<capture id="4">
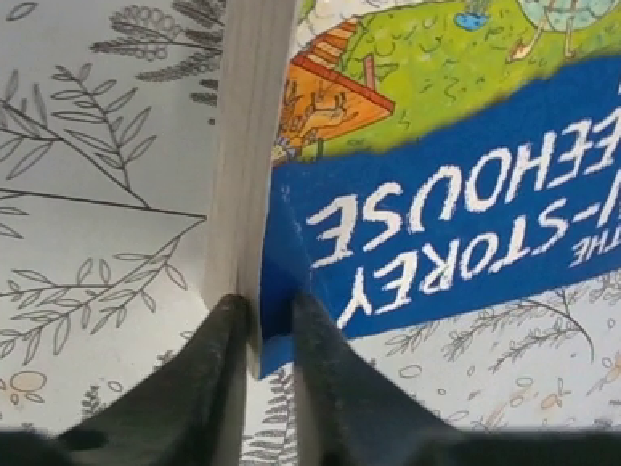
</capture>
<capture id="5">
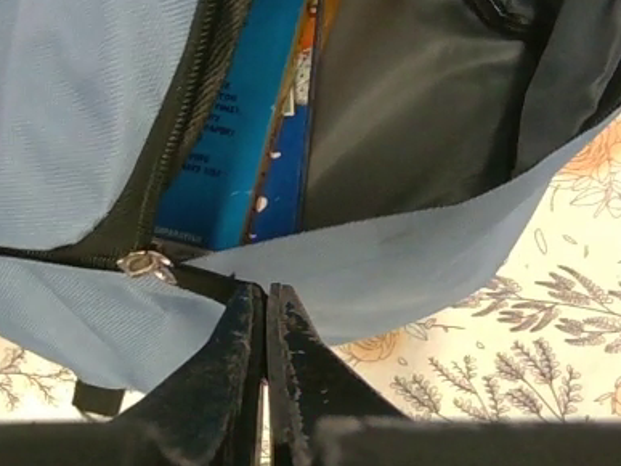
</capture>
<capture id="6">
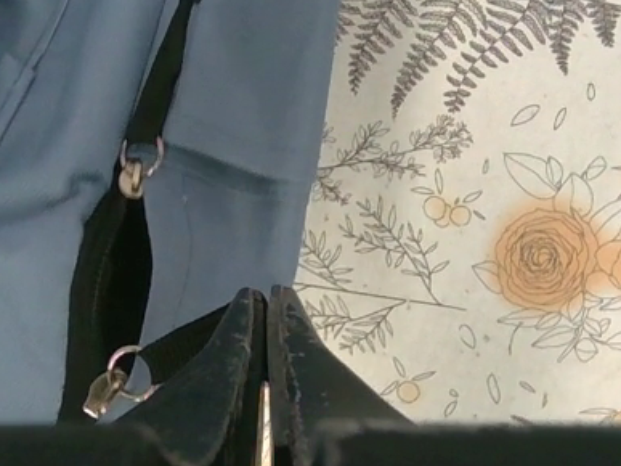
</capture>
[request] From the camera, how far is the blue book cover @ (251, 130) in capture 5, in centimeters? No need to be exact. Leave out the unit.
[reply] 22
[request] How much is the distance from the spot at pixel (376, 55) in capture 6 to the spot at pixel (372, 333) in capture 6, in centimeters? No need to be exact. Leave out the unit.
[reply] 11
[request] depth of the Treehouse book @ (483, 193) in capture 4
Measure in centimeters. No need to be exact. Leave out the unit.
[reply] 17
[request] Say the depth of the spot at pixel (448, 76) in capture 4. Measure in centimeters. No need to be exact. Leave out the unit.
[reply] 15
